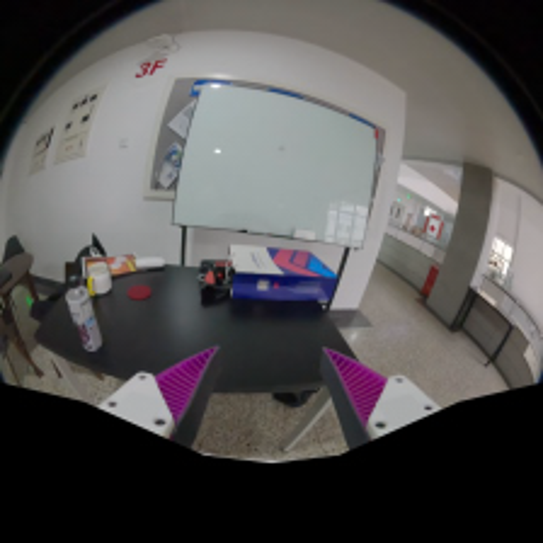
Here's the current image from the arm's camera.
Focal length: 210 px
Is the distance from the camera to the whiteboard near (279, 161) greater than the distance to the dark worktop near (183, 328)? yes
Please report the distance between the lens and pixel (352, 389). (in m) 0.098 m
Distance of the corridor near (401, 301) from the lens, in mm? 2918 mm
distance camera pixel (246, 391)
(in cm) 41.6 cm
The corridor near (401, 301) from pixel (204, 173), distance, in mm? 3250 mm
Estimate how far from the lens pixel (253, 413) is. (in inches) 41.6 in
